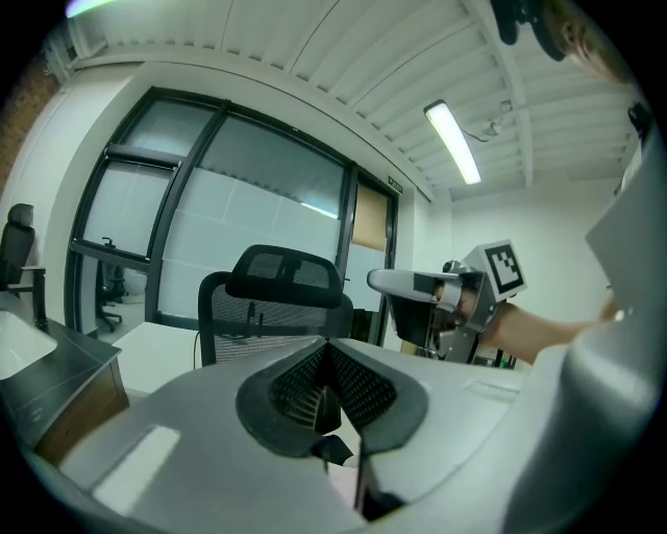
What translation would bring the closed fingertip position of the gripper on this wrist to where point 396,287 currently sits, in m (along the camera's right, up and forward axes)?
(0.063, 0.030, 0.045)

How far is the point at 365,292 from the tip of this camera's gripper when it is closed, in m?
1.90

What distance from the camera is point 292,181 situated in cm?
148.3

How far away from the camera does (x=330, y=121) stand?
4.210 feet

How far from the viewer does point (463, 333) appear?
0.12m

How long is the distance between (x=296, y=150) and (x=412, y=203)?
1.71 meters

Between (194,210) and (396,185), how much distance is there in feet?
7.32

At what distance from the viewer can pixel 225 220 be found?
1.14 meters

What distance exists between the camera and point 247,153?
4.074 ft

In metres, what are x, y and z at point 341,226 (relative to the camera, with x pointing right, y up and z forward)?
(0.148, 0.435, 1.745)

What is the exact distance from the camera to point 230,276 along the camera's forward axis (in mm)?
379

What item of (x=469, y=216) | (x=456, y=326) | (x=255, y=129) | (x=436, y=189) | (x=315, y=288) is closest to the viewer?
(x=456, y=326)

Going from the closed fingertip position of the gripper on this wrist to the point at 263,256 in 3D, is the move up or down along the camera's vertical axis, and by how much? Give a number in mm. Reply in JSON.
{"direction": "up", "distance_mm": 80}

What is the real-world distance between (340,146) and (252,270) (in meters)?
1.88

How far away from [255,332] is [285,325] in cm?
9.3

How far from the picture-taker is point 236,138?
1171 mm

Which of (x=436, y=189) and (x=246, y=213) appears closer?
(x=246, y=213)

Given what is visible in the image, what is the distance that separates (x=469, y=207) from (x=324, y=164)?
2.37m

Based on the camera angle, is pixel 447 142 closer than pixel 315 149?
Yes

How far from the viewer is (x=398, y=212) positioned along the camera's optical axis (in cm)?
221.2

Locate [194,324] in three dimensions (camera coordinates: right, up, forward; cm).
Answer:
(-106.8, -47.8, 98.4)

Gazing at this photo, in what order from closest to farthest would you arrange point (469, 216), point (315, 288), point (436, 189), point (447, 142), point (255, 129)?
1. point (315, 288)
2. point (447, 142)
3. point (255, 129)
4. point (469, 216)
5. point (436, 189)

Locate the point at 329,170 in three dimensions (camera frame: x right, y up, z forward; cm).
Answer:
(2.0, 114.6, 173.1)

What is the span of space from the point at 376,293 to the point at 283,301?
5.810 ft

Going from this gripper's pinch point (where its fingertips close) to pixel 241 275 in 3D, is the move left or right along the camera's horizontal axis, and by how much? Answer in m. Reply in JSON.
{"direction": "left", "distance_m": 0.245}

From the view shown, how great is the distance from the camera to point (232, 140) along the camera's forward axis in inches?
45.60
